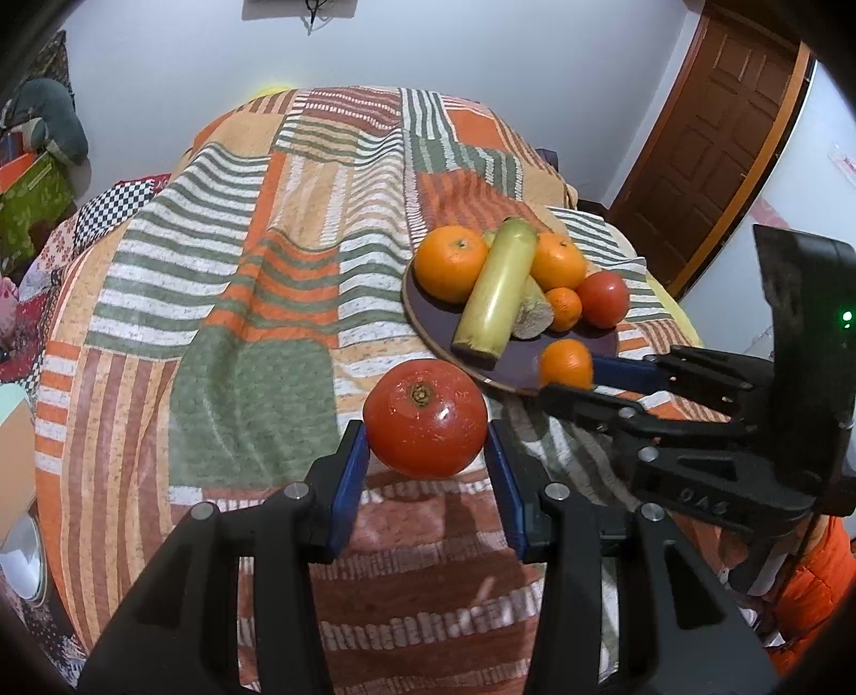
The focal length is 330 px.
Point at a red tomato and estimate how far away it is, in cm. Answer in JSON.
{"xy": [425, 418], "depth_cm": 10.5}
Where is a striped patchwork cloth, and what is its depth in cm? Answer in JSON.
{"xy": [257, 300], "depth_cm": 21.3}
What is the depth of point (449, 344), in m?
0.225
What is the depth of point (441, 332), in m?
0.232
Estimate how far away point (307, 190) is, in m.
0.313
